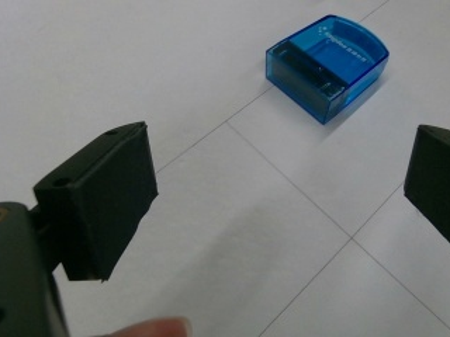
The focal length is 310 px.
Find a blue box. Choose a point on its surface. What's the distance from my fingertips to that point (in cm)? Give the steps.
Where the fingertips would meet: at (273, 155), depth ≈ 10.8 cm
Blue box: at (326, 62), depth ≈ 17.4 cm
Ahead = object depth - fingertip depth = 17.4 - 10.8 = 6.6 cm
Right of the fingertips ≈ 3.3 cm
Down from the fingertips ≈ -5.6 cm
Distance = √(ahead² + right² + down²) = √(6.6² + 3.3² + (-5.6)²) = 9.3 cm
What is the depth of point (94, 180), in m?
0.069
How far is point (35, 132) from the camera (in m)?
0.177
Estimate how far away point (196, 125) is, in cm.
17.7
